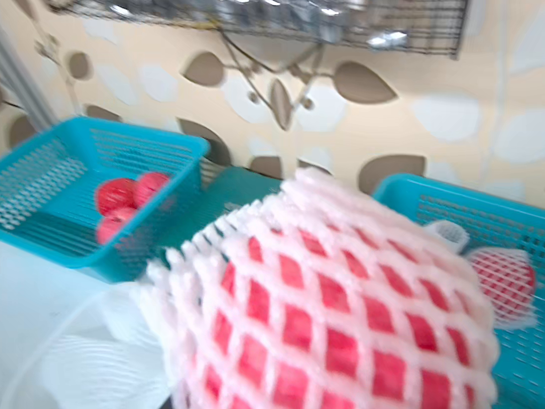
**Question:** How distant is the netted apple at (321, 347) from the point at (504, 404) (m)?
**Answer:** 0.382

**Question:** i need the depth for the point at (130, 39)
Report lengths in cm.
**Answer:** 55.3

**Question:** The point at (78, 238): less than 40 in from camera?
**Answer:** yes

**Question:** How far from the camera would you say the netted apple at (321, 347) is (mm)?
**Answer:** 62

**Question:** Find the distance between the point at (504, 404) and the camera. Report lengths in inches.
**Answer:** 12.5

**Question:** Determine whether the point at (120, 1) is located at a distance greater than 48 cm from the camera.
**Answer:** no

